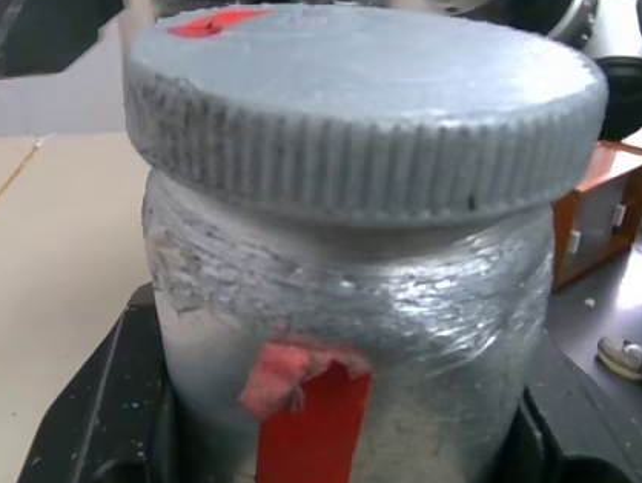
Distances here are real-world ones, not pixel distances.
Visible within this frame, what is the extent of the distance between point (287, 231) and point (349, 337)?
1.1cm

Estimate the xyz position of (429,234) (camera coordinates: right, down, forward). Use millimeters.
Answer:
(9, -1, 55)

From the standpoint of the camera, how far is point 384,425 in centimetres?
5.9

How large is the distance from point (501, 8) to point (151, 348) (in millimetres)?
289

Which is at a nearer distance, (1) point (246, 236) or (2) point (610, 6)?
(1) point (246, 236)

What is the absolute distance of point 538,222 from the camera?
62 mm

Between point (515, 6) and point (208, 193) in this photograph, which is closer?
point (208, 193)

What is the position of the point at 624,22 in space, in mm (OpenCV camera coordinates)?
(158, -115, 337)

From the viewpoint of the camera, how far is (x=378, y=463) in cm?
6.1

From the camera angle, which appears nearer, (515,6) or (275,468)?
(275,468)

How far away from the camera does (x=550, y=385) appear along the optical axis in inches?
2.76

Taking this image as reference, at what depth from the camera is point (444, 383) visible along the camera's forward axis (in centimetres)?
5.9

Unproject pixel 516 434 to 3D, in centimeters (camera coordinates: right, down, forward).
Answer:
(2.1, 2.1, 6.8)

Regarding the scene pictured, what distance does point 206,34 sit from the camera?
6.6 centimetres

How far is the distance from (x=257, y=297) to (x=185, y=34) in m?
0.031

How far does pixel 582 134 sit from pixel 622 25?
324 mm

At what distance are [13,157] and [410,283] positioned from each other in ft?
1.962

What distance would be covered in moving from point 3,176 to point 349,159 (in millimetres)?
559

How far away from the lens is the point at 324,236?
0.176ft

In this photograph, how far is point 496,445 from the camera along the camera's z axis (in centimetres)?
6.7

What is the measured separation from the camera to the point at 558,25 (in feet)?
1.059
